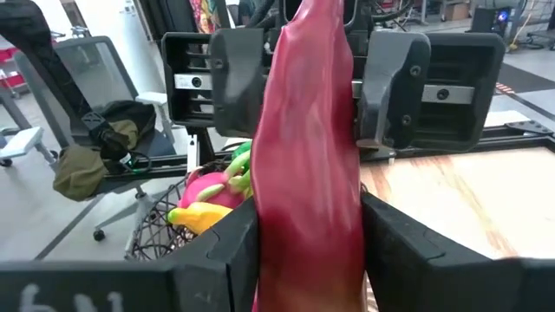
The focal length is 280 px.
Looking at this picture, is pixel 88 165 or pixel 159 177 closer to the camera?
pixel 159 177

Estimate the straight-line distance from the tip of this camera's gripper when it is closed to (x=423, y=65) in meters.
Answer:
0.088

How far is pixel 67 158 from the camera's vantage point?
1.461m

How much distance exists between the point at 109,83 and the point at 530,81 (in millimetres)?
4073

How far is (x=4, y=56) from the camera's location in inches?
133.11

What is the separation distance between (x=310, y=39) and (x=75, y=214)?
8.671 ft

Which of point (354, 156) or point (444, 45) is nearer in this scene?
point (354, 156)

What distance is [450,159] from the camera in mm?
598

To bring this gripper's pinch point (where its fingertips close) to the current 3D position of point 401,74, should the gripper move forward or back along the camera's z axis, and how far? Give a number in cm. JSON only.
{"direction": "forward", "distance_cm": 2.7}

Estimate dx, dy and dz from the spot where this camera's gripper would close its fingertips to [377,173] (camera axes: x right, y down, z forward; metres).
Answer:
(0.191, 0.009, 0.484)

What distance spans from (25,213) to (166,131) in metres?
1.531

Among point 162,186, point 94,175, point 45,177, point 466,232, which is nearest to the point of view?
point 466,232

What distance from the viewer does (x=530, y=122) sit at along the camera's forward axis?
63.3cm

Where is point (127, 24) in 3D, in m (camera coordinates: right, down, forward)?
(-2.334, -2.065, 4.265)

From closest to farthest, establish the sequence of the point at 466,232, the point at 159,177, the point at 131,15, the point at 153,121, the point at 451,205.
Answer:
the point at 466,232 < the point at 451,205 < the point at 159,177 < the point at 153,121 < the point at 131,15

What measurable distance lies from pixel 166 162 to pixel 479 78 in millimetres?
725

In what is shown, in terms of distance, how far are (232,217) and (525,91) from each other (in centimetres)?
389.1

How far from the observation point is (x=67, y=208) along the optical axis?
7.412 ft

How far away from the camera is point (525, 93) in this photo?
2.885 m

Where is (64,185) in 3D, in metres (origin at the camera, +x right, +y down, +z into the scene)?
(-1.056, 0.119, 1.365)

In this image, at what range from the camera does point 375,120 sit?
9.3 centimetres

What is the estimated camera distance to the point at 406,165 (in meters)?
0.605

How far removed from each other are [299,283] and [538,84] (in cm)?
410.5

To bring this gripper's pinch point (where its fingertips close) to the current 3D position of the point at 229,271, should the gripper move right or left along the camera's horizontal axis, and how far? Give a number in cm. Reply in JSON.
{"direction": "left", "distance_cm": 2.2}

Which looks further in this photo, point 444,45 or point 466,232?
point 466,232

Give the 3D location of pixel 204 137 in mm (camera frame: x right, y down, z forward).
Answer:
(-175, -52, 642)

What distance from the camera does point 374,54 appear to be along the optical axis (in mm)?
129
